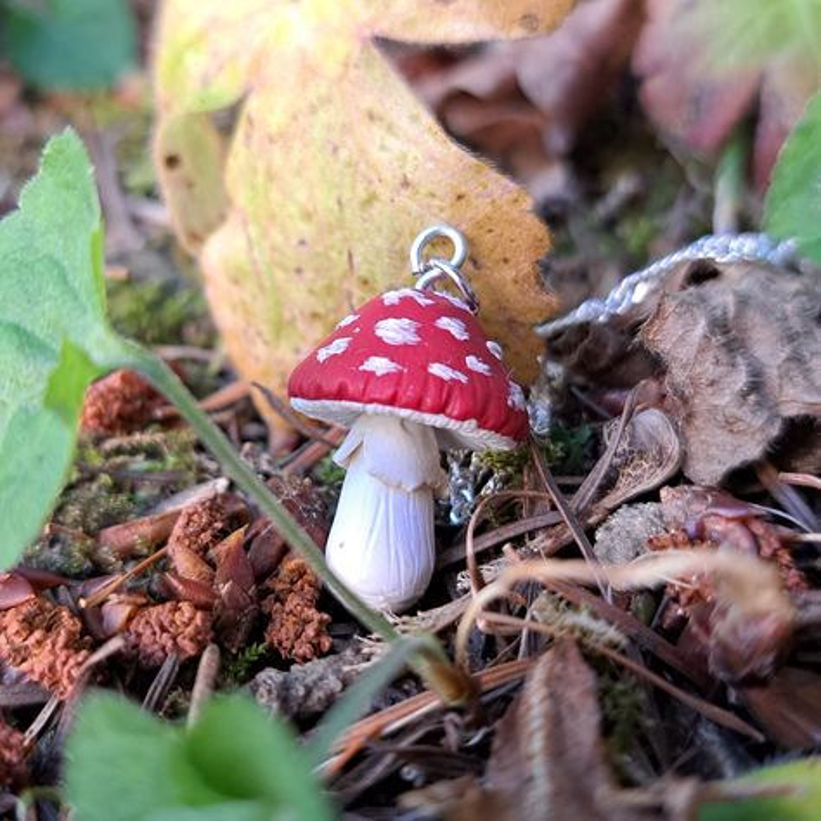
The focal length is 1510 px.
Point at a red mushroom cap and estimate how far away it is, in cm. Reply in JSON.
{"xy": [414, 371], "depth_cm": 11.7}
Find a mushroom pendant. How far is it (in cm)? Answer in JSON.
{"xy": [406, 420], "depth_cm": 12.5}
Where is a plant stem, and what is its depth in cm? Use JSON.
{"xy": [284, 522], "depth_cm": 10.7}
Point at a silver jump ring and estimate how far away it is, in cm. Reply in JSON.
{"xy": [449, 274], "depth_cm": 13.3}
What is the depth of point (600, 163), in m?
0.179
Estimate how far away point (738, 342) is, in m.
0.128
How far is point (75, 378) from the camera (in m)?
0.104
